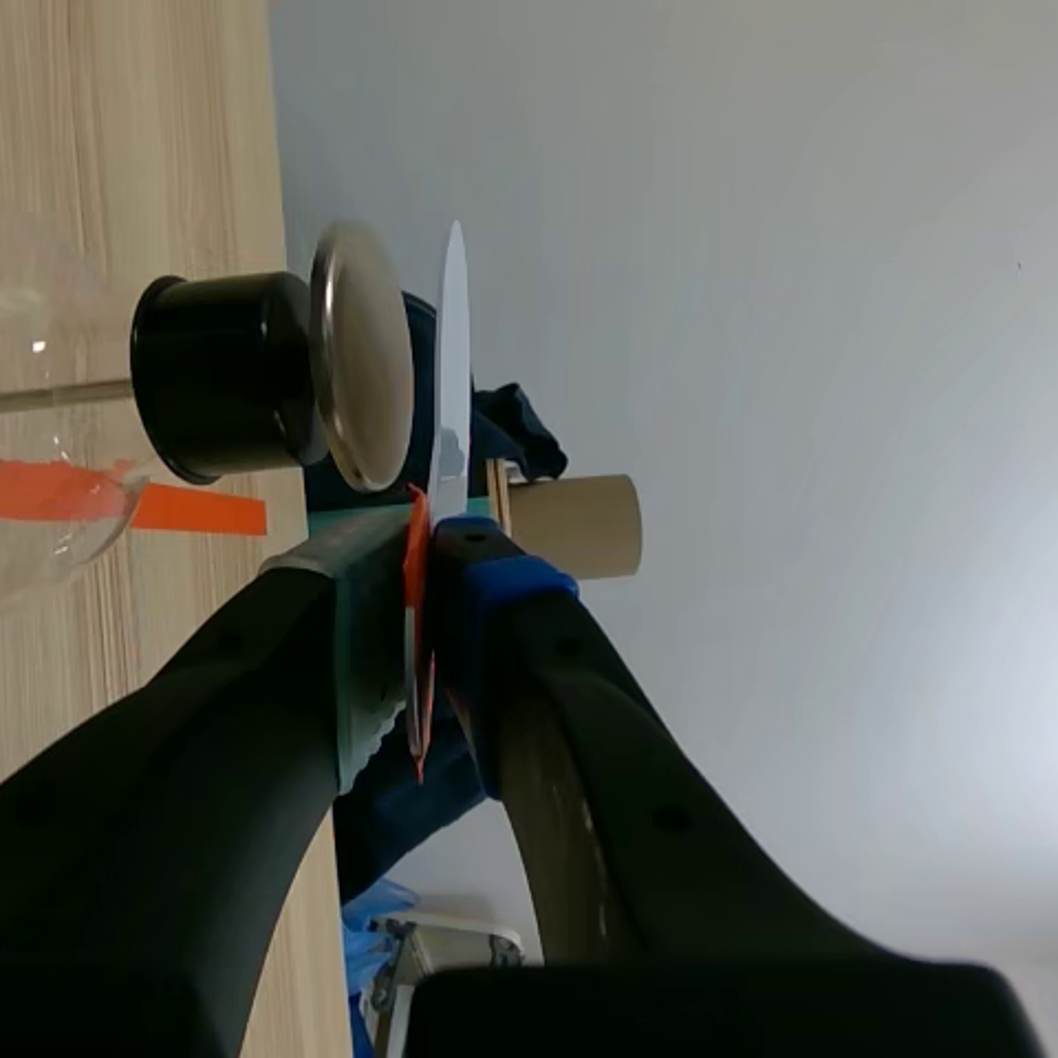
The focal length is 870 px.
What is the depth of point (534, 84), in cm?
90.2
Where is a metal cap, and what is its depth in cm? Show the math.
Pixel: (358, 353)
Edges: (352, 222), (371, 490)
Size in pixels = √((371 - 352)² + (490 - 222)²) = 269 px
Real size ≈ 4.7 cm
Depth = focal length · real size / size in pixels = 870 · 4.7 / 269 = 15.2 cm
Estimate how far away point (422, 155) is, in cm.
94.2
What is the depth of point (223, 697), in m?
0.078
